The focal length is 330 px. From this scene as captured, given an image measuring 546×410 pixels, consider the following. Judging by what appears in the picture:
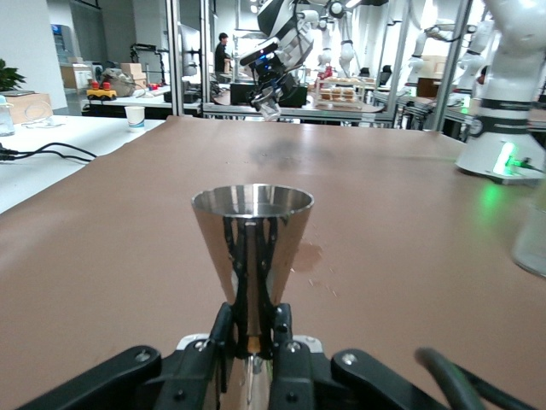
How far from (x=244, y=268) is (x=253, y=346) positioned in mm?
40

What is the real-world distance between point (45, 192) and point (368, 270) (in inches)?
22.98

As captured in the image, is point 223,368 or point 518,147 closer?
point 223,368

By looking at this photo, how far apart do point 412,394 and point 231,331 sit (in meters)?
0.077

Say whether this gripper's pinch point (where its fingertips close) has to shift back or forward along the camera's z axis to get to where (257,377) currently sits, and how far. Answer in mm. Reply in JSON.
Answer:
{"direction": "back", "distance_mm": 34}

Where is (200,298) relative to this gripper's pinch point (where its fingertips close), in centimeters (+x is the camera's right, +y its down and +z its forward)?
(-7.1, 3.5, 19.2)

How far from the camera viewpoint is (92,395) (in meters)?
0.092

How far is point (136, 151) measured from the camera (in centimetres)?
90.2

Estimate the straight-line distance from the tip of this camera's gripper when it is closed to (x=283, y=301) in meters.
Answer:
0.199

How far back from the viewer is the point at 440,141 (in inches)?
50.70

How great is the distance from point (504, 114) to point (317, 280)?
27.62 inches

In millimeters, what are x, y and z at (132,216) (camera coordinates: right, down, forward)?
(-231, 13, 534)

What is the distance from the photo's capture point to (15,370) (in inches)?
10.37

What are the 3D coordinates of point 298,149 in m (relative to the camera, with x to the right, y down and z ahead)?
(0.070, -0.184, 1.025)

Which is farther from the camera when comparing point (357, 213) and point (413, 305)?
point (357, 213)

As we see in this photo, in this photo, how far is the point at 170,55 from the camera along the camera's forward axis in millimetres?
1354

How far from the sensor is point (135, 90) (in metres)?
2.311

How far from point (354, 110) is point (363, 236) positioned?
5.765 ft

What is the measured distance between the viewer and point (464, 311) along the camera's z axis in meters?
0.359

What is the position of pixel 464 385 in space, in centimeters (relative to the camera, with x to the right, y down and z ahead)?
(5.0, 4.7, 8.7)

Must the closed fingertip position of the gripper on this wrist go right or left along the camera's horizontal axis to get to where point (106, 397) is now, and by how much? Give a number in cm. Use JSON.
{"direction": "left", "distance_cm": 3.8}

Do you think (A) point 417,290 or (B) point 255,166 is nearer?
(A) point 417,290

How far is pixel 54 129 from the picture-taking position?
3.779 ft

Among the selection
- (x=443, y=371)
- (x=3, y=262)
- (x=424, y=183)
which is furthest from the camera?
(x=424, y=183)

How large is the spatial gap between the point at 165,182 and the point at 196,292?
0.383 meters

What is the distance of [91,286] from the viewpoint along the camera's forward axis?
0.363 meters

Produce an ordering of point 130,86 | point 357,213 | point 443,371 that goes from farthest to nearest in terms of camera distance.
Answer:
point 130,86, point 357,213, point 443,371
